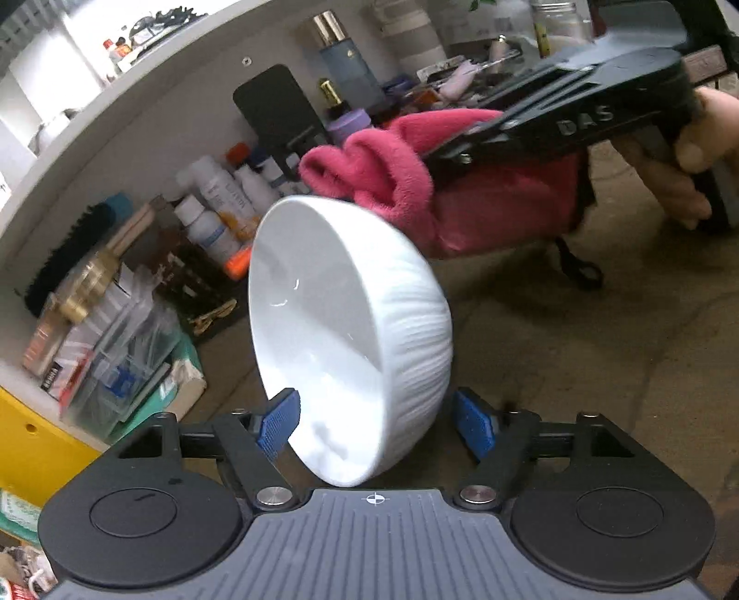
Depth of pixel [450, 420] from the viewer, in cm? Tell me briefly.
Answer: About 16.0 cm.
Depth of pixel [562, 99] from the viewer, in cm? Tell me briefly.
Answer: About 9.2 cm.
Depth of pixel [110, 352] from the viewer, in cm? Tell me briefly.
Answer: About 22.8 cm.
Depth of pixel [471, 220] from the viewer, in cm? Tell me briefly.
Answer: About 15.3 cm.
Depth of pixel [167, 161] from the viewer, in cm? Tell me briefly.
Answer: About 33.9 cm.
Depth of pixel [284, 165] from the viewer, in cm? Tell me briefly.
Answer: About 30.5 cm.
